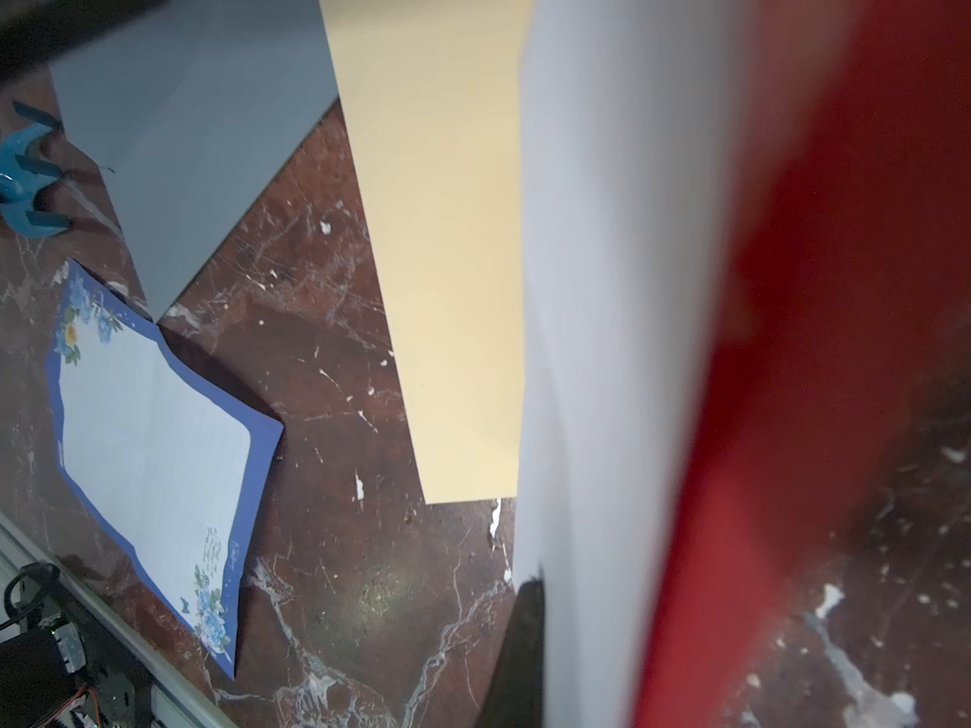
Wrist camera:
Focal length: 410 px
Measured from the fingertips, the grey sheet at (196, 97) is 0.285 m away.
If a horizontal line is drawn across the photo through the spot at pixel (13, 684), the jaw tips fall above it.
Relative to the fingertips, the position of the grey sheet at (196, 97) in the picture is higher.
